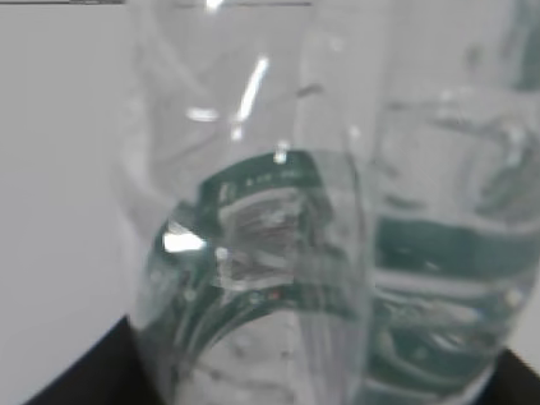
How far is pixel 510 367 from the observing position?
0.306 ft

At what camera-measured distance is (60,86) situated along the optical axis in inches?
12.10

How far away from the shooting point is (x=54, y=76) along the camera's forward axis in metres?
0.31

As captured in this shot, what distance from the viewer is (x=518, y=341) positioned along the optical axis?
0.33 metres

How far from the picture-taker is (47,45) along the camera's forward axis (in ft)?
1.01

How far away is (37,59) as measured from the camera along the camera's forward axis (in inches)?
12.10

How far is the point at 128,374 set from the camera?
9.1cm

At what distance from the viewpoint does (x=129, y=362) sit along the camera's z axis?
0.09 meters

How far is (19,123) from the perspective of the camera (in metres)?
0.31
